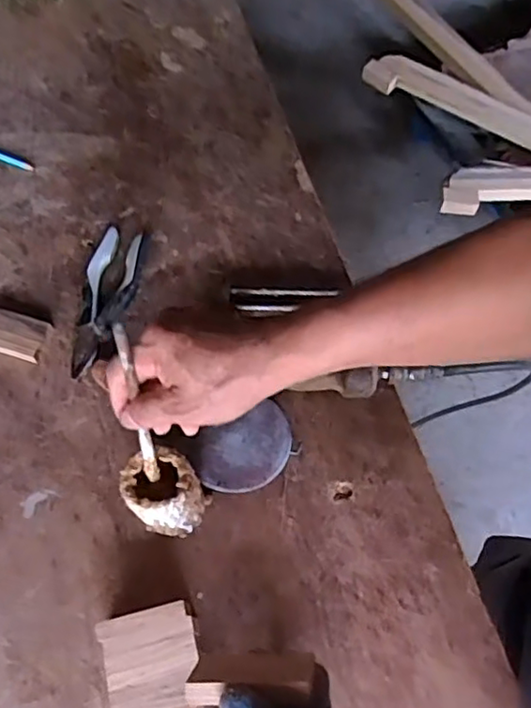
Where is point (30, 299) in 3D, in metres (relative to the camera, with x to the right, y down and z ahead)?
(-0.267, -0.053, 0.759)

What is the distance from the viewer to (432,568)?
598 mm

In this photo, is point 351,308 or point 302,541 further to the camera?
point 302,541

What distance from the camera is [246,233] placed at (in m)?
0.80

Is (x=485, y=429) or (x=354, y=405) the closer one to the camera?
(x=354, y=405)

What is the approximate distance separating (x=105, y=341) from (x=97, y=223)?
0.17 m

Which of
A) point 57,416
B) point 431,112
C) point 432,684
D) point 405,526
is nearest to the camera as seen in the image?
point 432,684

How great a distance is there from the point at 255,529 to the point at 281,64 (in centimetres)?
161.4

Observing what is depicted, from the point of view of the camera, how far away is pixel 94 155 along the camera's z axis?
0.86m

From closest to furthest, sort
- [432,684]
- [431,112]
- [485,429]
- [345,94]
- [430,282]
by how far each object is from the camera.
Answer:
1. [430,282]
2. [432,684]
3. [485,429]
4. [431,112]
5. [345,94]

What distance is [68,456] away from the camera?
673 millimetres

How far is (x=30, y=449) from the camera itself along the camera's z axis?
2.224 feet

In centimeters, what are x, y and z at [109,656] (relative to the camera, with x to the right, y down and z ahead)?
(-13.8, 27.3, 53.7)

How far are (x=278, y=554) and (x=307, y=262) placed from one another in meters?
0.34

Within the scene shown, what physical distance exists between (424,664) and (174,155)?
0.67 meters

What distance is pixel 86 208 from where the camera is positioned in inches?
32.40

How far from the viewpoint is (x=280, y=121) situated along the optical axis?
35.02 inches

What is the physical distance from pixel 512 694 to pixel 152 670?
1.086ft

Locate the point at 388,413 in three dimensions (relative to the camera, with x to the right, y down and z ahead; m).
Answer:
(0.136, 0.070, 0.676)

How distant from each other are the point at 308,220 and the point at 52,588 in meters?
0.51

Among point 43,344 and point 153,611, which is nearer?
point 153,611

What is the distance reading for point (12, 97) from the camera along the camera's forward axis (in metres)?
0.91

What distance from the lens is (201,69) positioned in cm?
92.4
